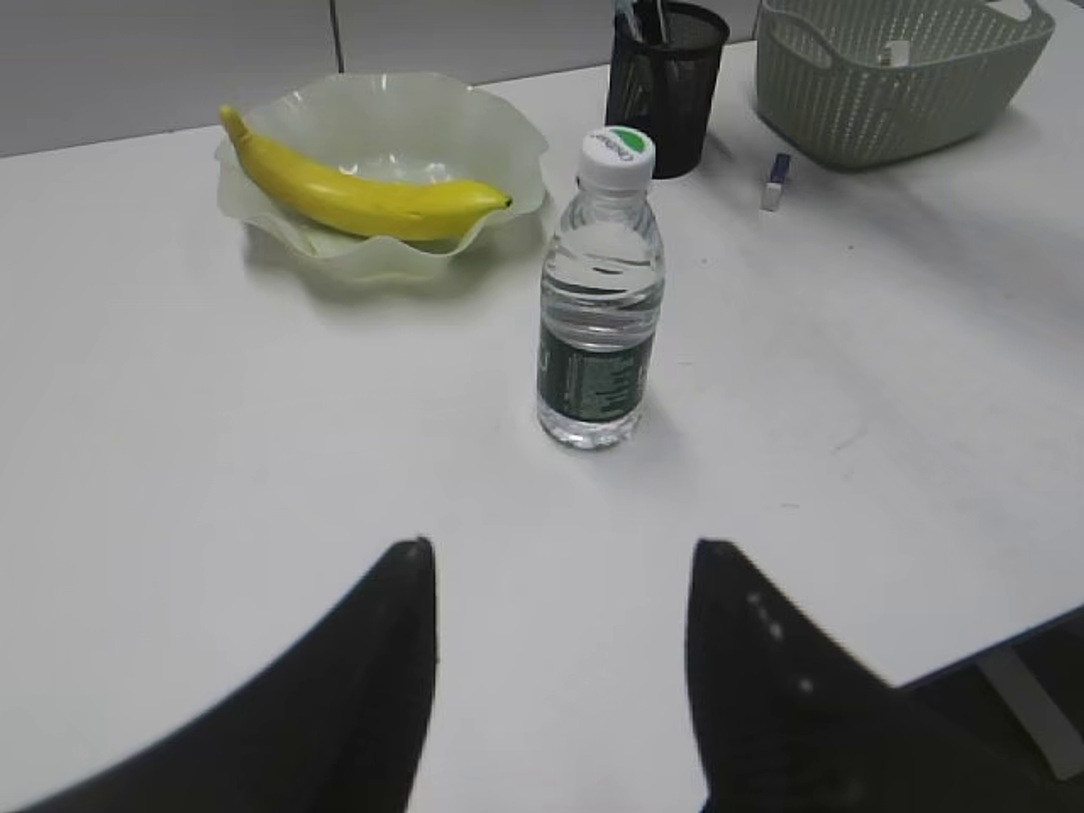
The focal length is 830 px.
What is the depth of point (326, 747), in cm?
6.9
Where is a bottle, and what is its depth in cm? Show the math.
Location: (597, 305)
Endpoints: (540, 285), (662, 290)
Apparent size = √((662 - 540)² + (290 - 285)²) = 122 px
Real size ≈ 5.7 cm
Distance from the camera = focal length × real size / apparent size = 830 × 5.7 / 122 = 38.8 cm
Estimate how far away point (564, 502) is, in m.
0.43
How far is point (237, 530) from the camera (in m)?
0.41
